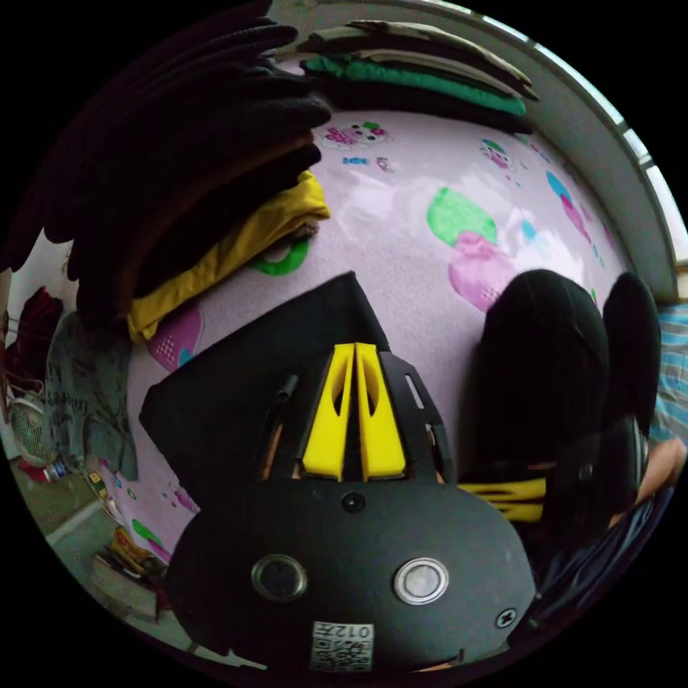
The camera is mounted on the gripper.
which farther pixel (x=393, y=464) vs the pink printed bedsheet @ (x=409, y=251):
The pink printed bedsheet @ (x=409, y=251)
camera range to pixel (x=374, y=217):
22 cm
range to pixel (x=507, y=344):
17 cm
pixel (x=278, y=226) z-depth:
16 cm
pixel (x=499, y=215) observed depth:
23 cm
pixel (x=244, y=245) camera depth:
17 cm
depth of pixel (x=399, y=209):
22 cm
